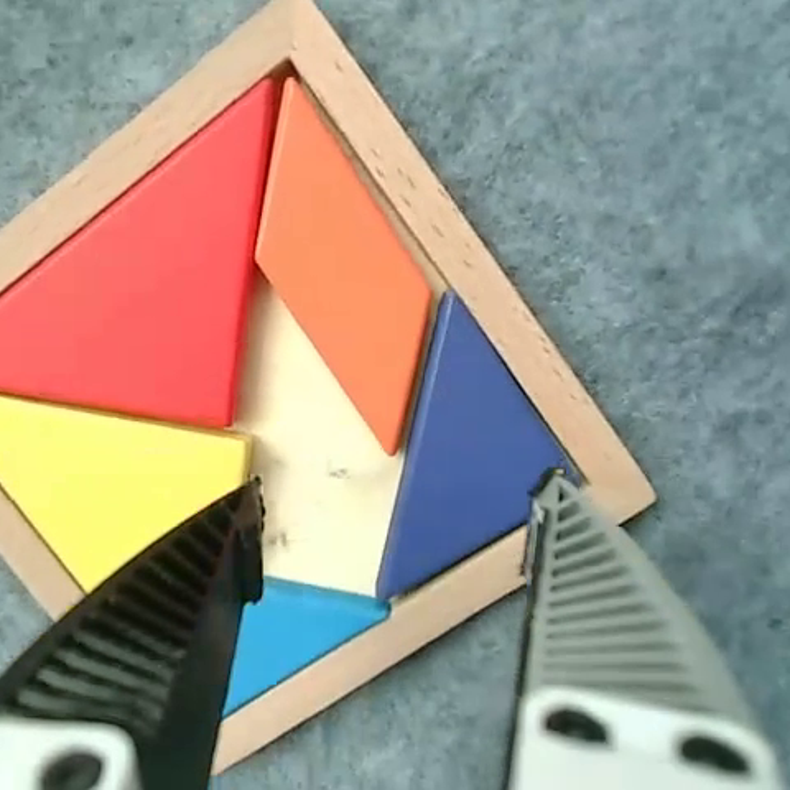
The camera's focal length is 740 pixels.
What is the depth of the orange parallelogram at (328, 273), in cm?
14.1
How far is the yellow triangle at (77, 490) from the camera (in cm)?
16.4
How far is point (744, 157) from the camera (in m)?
0.139
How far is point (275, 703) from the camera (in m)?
0.161
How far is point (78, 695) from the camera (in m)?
0.082
